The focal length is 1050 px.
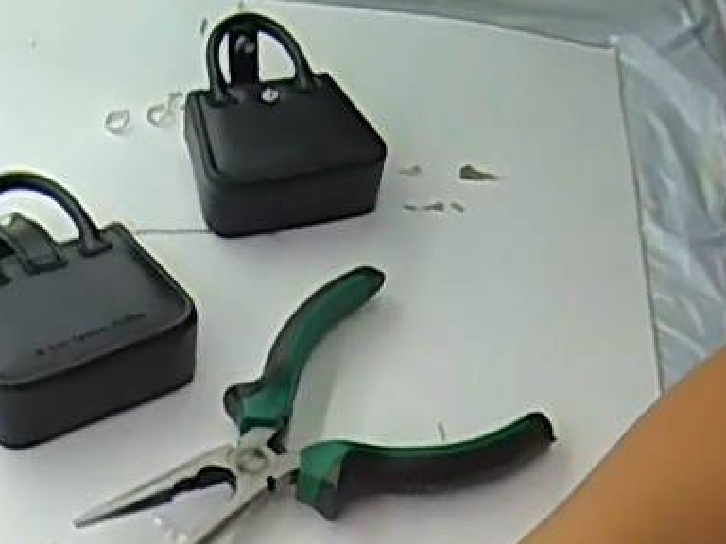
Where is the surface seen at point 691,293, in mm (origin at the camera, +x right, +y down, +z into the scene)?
(132, 9, 446)

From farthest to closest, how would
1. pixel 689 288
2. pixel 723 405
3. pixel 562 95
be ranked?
pixel 562 95 → pixel 689 288 → pixel 723 405

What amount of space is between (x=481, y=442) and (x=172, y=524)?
0.347 ft

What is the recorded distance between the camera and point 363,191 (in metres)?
0.45

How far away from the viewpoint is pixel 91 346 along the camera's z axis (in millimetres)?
342

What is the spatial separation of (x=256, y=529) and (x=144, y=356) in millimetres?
70

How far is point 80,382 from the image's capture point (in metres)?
0.34

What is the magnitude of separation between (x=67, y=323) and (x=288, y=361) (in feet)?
0.25

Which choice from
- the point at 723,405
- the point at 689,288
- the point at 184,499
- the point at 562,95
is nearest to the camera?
the point at 723,405

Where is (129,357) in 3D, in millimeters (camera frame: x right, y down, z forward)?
(-79, 29, 350)

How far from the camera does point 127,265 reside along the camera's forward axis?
14.60 inches

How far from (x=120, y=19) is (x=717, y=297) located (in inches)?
12.67

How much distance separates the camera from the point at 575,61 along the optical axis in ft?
1.92

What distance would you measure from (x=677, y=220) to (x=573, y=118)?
0.11m

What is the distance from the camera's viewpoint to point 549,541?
0.25 meters

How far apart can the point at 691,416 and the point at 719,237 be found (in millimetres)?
193

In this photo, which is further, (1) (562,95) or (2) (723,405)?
(1) (562,95)

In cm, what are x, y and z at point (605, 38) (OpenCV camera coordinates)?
(13.0, -12.6, 58.8)

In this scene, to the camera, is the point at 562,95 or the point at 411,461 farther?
the point at 562,95

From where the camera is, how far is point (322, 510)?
0.34m

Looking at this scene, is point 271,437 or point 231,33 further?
point 231,33

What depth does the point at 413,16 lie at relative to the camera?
58.0 centimetres

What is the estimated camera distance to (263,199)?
42.8cm
